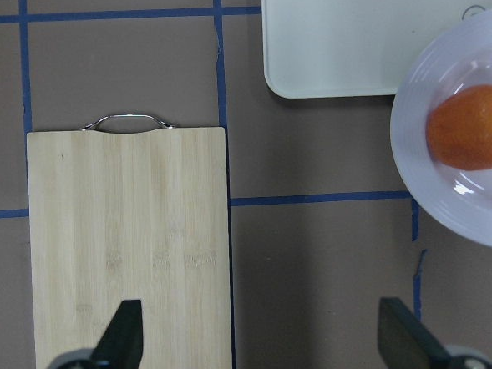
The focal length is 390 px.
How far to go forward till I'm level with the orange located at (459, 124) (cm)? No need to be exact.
19 cm

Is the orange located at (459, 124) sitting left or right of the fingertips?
right

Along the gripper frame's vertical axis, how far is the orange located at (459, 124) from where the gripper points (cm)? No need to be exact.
8 cm up

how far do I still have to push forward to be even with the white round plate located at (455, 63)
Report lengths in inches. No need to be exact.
9 in

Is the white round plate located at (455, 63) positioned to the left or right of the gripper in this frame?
right

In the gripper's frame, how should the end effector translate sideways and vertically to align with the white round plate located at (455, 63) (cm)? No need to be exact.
21 cm to the right; 14 cm up

